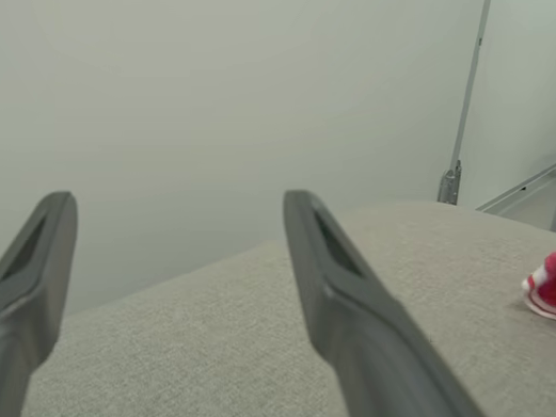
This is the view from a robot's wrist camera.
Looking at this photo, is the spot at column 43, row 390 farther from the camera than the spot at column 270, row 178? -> no
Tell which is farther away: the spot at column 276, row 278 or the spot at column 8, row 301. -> Farther: the spot at column 276, row 278
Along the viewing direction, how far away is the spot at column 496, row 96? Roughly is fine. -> 125 centimeters from the camera.
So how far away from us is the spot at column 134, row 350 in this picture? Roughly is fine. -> 29 centimeters or so.
